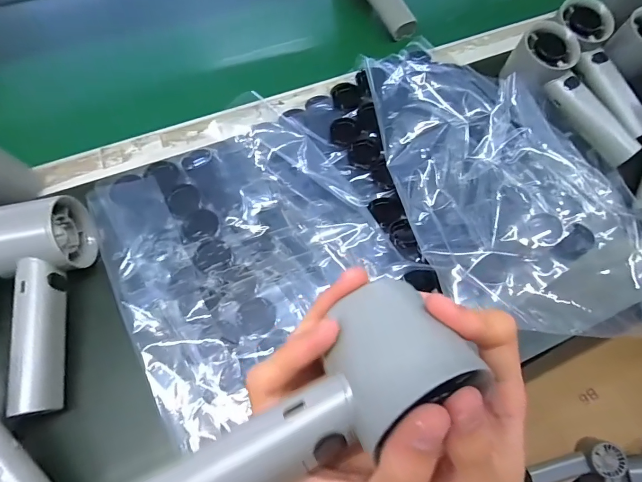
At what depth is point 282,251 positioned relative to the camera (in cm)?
32.5

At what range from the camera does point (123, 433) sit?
28.9 centimetres

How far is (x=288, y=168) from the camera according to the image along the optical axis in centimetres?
35.7

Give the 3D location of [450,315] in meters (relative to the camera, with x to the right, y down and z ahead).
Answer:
(0.053, 0.030, 0.146)

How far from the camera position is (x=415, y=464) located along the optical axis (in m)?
0.127

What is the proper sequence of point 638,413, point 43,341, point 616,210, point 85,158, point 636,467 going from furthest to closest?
1. point 638,413
2. point 636,467
3. point 85,158
4. point 616,210
5. point 43,341

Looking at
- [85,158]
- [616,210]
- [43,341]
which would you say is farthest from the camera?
[85,158]

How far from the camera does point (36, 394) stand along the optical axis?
26.8 cm

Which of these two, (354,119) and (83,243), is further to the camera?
(354,119)

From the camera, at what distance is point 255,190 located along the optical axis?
34.9 centimetres

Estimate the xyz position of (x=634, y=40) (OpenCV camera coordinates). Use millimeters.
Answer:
(321, -205, 368)

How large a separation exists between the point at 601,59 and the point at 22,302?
1.827 ft

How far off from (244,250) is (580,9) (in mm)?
420

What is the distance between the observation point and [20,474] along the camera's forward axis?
0.246 metres

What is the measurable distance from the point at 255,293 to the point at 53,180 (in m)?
0.231

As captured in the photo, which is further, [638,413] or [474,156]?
[638,413]

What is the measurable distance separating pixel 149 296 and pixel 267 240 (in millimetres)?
99

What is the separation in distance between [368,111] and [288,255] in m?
0.168

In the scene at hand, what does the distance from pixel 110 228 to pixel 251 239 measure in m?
0.115

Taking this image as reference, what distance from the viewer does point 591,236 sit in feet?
1.023

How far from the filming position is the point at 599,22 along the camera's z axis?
368 mm

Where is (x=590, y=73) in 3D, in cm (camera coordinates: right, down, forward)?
(27.7, -17.2, 37.2)

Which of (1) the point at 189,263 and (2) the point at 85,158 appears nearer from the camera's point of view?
(1) the point at 189,263
